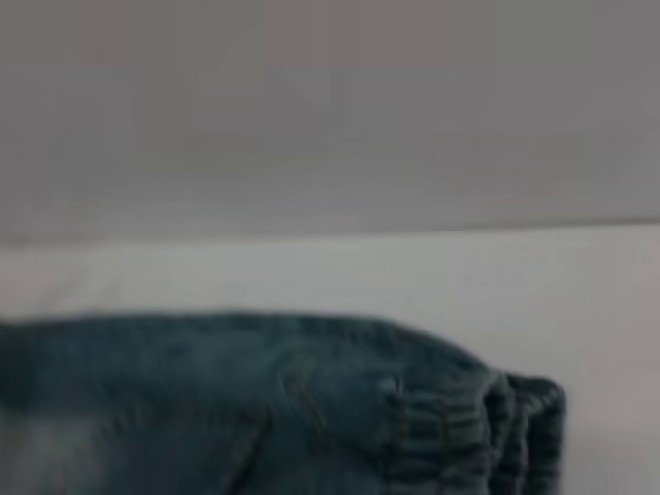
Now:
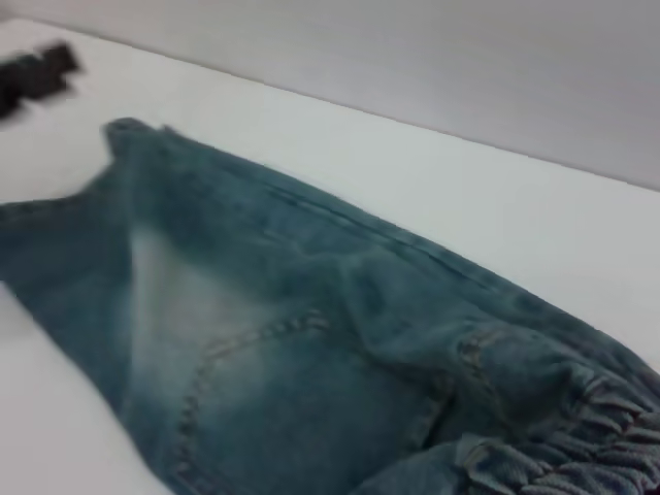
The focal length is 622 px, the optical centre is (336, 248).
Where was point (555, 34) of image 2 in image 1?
[267, 141]
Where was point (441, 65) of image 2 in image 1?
[213, 186]
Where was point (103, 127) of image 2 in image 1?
out of view
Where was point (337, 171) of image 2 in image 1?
[166, 297]
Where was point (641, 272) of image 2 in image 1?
[400, 301]
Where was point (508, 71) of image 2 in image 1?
[257, 177]
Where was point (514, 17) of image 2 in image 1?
[234, 137]
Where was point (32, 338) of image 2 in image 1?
out of view
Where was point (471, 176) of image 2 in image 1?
[270, 266]
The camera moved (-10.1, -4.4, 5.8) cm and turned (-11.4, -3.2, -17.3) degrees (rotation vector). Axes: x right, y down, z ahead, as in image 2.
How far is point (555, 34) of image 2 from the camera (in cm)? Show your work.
Match in image 1: (267, 141)
Lens distortion: small
With the camera's turn undone = (267, 141) rotated by (11.4, 3.2, 17.3) degrees = (355, -2)
Parallax in x = 355 - 555 = -200 px
Pixels from centre = 355 - 336 = 19 px
Depth = (focal length * move right - pixels from centre * move ahead) / parallax = (622 * (-10.1) - 19 * 5.8) / (-200) = (-6282.2 - 110.2) / (-200) = -6392.4 / (-200) = 32.0 cm
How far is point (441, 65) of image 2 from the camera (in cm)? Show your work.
Match in image 1: (213, 186)
Lens distortion: small
With the camera's turn undone = (213, 186) rotated by (11.4, 3.2, 17.3) degrees = (287, 29)
Parallax in x = 287 - 441 = -154 px
Pixels from centre = 287 - 336 = -49 px
Depth = (focal length * move right - pixels from centre * move ahead) / parallax = (622 * (-10.1) - (-49) * 5.8) / (-154) = (-6282.2 - (-284.2)) / (-154) = -5998 / (-154) = 38.9 cm
